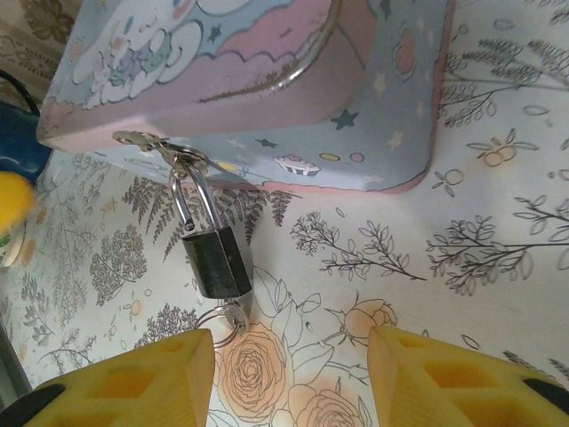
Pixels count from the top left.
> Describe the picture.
A yellow gripper reaches toward a black padlock attached to the latch of a pastel pink and blue tin box on a white cloth with floral and leaf drawings.
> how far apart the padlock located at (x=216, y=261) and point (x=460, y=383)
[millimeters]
94 millimetres
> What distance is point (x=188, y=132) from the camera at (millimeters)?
106 millimetres
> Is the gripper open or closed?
open
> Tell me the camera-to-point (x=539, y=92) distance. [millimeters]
108 millimetres
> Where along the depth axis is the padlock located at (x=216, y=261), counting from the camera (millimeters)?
138 millimetres
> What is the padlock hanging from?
the latch on the tin box
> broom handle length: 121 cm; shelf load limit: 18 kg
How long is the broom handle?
121 cm
